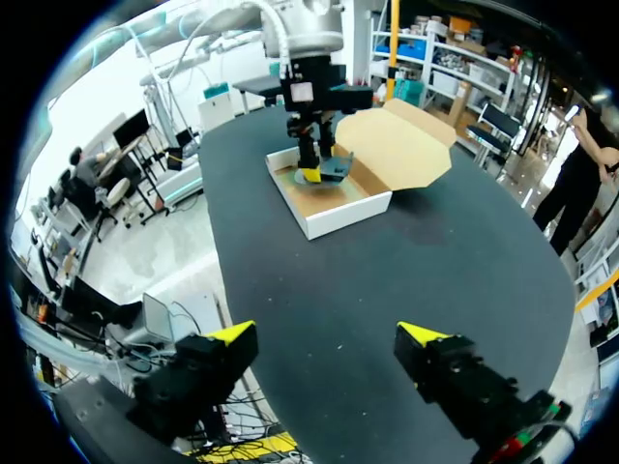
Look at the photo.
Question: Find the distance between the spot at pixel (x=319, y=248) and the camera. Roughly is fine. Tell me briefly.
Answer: The z-distance from the camera to the spot at pixel (x=319, y=248) is 28 cm.

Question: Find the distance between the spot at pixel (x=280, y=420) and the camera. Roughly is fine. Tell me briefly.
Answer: The z-distance from the camera to the spot at pixel (x=280, y=420) is 16 cm.

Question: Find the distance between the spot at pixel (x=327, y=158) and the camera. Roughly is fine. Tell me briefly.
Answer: The z-distance from the camera to the spot at pixel (x=327, y=158) is 32 cm.

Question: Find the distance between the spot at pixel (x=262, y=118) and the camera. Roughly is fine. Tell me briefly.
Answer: The z-distance from the camera to the spot at pixel (x=262, y=118) is 60 cm.

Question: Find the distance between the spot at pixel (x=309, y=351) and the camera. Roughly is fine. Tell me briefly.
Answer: The z-distance from the camera to the spot at pixel (x=309, y=351) is 21 cm.

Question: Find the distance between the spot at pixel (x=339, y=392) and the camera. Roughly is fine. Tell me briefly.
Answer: The z-distance from the camera to the spot at pixel (x=339, y=392) is 18 cm.

